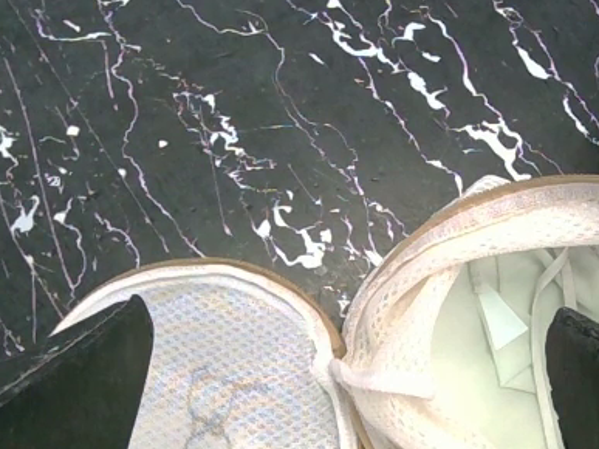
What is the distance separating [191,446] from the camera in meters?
0.314

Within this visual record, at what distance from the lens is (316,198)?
37.3 centimetres

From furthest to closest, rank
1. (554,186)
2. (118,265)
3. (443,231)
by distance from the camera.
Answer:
(118,265) > (443,231) > (554,186)

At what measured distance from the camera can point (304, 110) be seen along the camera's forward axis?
15.21 inches

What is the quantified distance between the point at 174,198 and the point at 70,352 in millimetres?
259

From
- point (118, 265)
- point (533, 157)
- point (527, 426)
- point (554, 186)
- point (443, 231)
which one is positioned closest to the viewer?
point (554, 186)

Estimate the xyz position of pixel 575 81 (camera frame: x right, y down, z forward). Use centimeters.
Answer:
(17.0, -8.8, 40.2)

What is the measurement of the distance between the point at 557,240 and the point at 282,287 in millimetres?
141

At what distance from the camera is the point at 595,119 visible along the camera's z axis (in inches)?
15.57

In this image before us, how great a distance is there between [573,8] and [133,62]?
27.3 centimetres

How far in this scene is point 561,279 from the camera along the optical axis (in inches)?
12.60

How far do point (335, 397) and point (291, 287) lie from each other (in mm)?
59

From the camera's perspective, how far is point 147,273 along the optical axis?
1.088ft

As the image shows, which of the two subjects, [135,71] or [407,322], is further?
[135,71]

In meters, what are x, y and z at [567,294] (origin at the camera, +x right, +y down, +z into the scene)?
(0.132, 0.035, 0.320)

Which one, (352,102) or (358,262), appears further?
(352,102)

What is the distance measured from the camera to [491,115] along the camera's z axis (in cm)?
39.3

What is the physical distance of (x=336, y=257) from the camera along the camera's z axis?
36.5 cm

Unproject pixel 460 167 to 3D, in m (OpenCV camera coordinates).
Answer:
(0.094, -0.033, 0.382)

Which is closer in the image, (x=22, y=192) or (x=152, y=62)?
(x=22, y=192)

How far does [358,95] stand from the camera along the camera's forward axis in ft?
1.284

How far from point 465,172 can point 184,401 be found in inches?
7.79

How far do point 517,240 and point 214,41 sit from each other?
219 mm
